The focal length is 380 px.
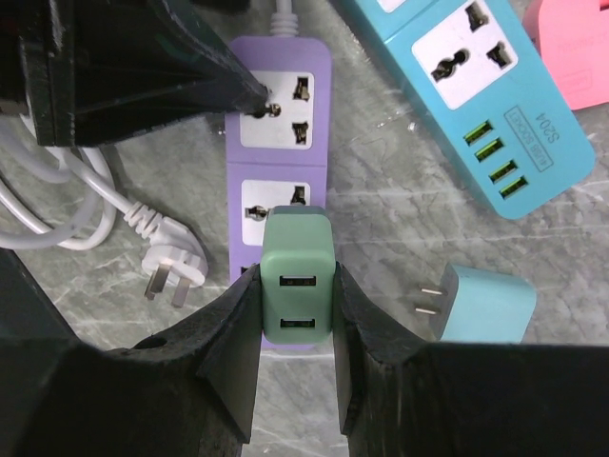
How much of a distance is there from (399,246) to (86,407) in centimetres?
19.9

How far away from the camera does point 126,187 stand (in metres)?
0.219

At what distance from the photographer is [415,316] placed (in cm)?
23.1

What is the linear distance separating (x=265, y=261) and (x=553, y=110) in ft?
0.459

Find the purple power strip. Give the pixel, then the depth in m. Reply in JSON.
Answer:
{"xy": [278, 143], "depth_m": 0.175}

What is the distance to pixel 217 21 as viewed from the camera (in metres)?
0.188

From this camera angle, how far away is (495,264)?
0.712ft

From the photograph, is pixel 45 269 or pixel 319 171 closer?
pixel 319 171

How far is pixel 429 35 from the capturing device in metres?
0.156

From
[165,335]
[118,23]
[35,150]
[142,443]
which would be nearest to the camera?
[142,443]

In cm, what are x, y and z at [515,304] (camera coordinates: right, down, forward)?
(10.7, 4.1, 19.5)

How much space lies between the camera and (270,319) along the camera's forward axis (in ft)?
0.297

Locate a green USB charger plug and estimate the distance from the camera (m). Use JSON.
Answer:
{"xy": [297, 315], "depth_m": 0.094}

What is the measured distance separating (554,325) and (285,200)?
0.182 metres

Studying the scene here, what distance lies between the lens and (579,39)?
16.5cm

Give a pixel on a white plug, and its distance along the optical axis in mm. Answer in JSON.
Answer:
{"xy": [170, 271], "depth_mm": 208}

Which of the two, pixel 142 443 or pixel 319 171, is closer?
pixel 142 443

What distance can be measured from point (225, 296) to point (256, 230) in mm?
88

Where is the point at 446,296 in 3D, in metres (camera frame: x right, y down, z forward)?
(0.075, 0.039, 0.207)

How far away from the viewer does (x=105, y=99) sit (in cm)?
11.7
